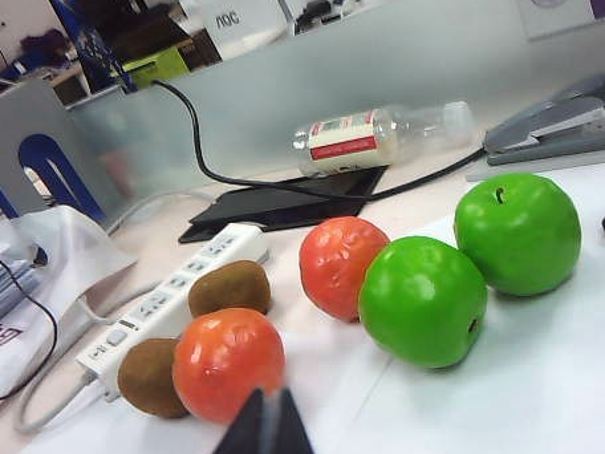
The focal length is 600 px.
Suppose the image is mirrored top-to-bottom; is the white power strip near [161, 316] then positioned higher in it than the stapler near [573, 122]? -> Yes.
If the apple near [518, 226] is handed over to where the white power strip near [161, 316] sits, which way does it travel in the image, right or left? -> Left.
For a person standing opposite the camera and facing it, which side of the stapler near [573, 122] is the white power strip near [161, 316] on from their point of view, right or left? -> Right.
Reading the photo as a north-up map, which of the apple near [518, 226] or the stapler near [573, 122] would you reach first when walking in from its southern edge? -> The apple.
